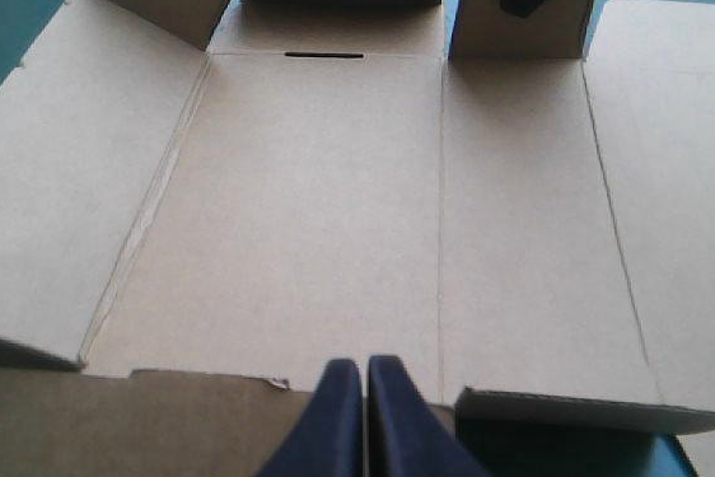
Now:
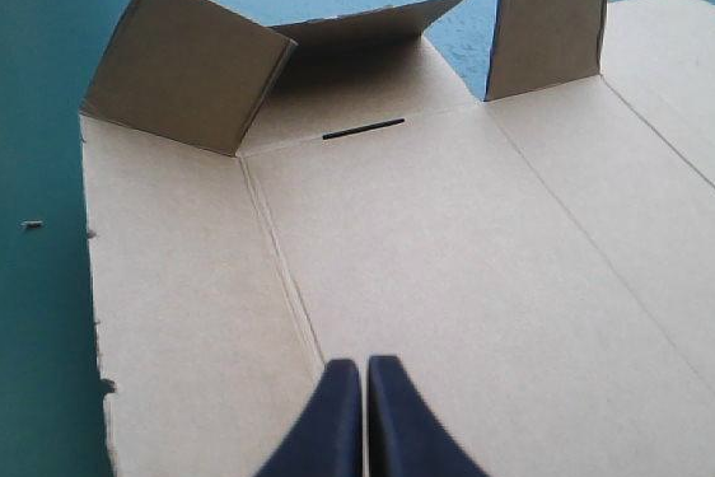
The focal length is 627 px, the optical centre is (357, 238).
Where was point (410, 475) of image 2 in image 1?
on the gripper
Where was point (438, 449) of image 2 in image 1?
on the gripper
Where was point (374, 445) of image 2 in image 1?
on the gripper
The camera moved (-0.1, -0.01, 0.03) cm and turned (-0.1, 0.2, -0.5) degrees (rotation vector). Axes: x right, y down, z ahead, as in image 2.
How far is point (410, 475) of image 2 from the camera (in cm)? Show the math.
Same point in image 1: it moves with the camera, so can't triangulate
Depth by eye ≈ 7.7 cm
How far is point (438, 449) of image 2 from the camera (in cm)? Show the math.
Same point in image 1: it moves with the camera, so can't triangulate
Depth by eye ≈ 8.3 cm
